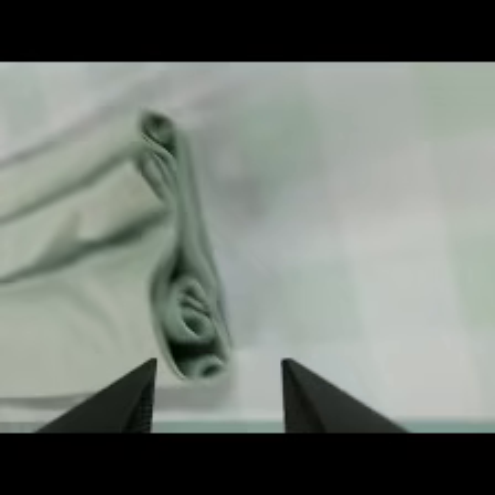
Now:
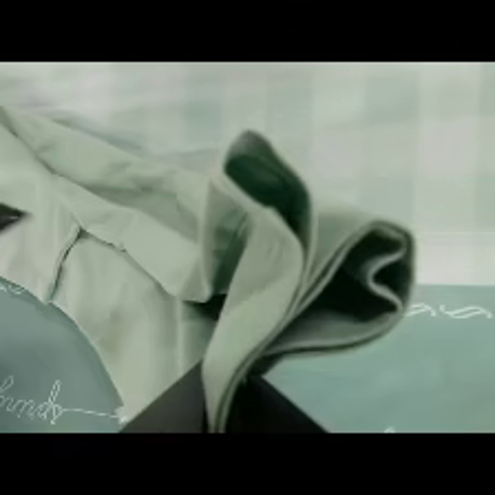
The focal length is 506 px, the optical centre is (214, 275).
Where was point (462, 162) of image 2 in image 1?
[260, 266]
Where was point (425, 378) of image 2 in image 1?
out of view
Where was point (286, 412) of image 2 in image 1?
on the gripper
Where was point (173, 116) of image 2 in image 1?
out of view
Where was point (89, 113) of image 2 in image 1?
out of view
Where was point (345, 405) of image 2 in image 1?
out of view
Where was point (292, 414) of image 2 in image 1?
on the gripper
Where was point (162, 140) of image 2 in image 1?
out of view
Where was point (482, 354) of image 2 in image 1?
out of view
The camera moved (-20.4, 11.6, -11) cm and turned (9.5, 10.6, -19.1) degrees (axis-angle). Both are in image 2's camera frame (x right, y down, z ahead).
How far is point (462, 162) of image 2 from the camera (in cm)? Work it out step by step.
In image 1: (260, 266)
Lens distortion: small
Without the rotation = (260, 266) rotated by (-9.5, -10.6, 19.1) degrees = (154, 349)
Parallax in x = 154 - 462 = -308 px
Pixels from centre = 154 - 214 = -60 px
Depth = (focal length * move right - pixels from centre * move ahead) / parallax = (506 * (-20.4) - (-60) * (-11)) / (-308) = (-10322.4 - 660) / (-308) = -10982.4 / (-308) = 35.7 cm
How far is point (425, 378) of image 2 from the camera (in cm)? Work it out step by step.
In image 1: out of view, so can't triangulate
Estimated depth ≈ 35.6 cm
